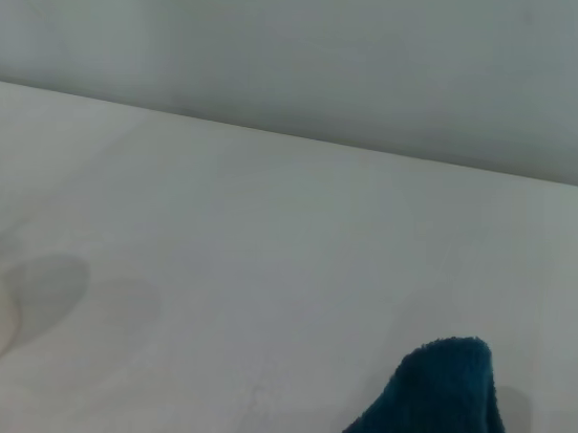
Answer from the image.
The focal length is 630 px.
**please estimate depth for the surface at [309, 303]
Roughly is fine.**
The distance from the camera to the surface at [309, 303] is 323mm.

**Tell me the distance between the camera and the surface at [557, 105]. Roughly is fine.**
The distance from the camera to the surface at [557, 105] is 361mm.

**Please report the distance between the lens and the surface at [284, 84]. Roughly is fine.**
The camera is separated from the surface at [284, 84] by 440mm.

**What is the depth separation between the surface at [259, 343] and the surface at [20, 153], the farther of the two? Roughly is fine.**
Relative to the surface at [259, 343], the surface at [20, 153] is further back by 165mm.

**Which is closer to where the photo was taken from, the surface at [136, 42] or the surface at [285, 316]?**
In the depth comparison of the surface at [136, 42] and the surface at [285, 316], the closer one is the surface at [285, 316].

